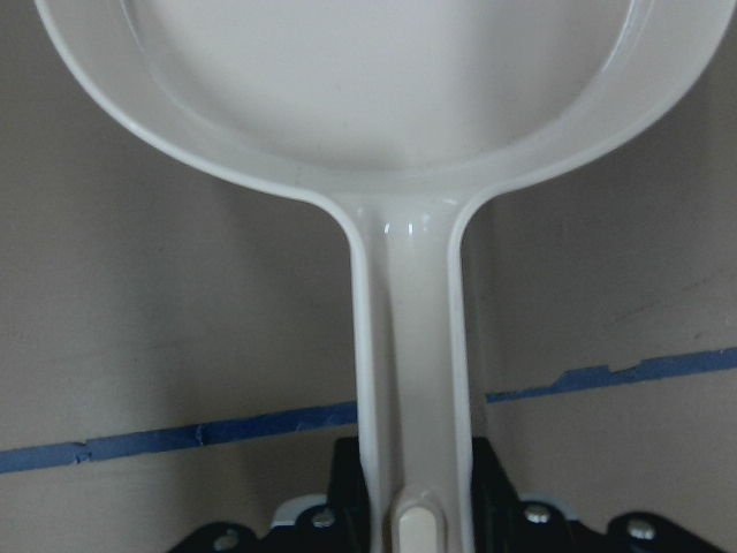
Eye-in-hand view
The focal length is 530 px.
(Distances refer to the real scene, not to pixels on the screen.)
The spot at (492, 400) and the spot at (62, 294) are 198 millimeters apart.
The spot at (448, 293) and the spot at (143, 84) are 129 millimeters apart.
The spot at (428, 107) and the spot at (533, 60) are 44 millimeters apart.
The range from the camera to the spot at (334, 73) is 205 millimeters.
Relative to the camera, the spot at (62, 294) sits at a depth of 233 millimeters.
